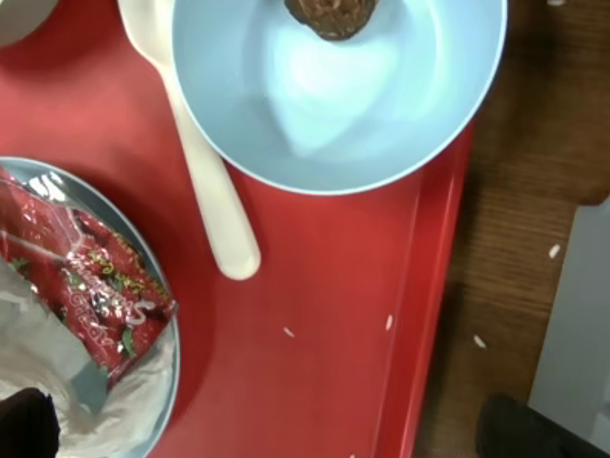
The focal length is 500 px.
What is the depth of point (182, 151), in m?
0.244
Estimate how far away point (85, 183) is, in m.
0.233
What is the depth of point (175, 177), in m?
0.247
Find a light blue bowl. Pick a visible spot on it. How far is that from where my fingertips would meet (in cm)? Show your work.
Where the fingertips would meet: at (261, 415), depth ~ 9.5 cm
Light blue bowl: at (326, 116), depth ~ 22.4 cm
Forward = object depth - fingertip depth = 22.4 - 9.5 = 12.9 cm
Right of the fingertips ~ 2.9 cm
Down from the fingertips ~ -8.7 cm
Distance = sqrt(forward**2 + right**2 + down**2) = sqrt(12.9**2 + 2.9**2 + (-8.7)**2) = 15.8 cm
